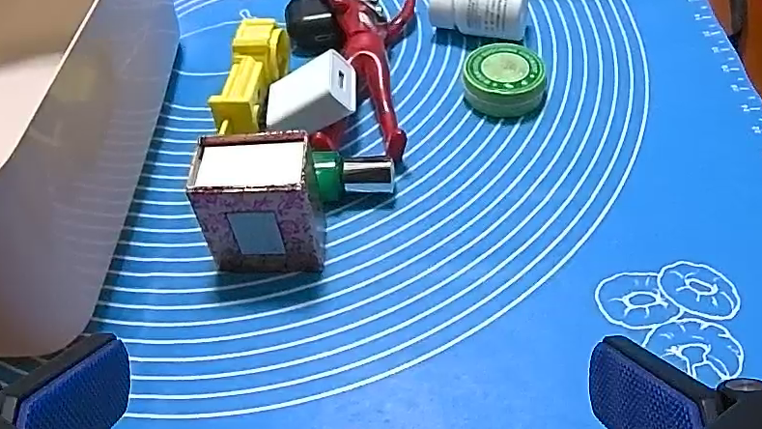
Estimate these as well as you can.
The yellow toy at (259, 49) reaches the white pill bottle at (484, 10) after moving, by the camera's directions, 14 cm to the right, 3 cm up and 2 cm forward.
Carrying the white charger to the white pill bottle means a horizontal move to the right in the frame.
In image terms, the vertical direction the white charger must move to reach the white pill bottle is up.
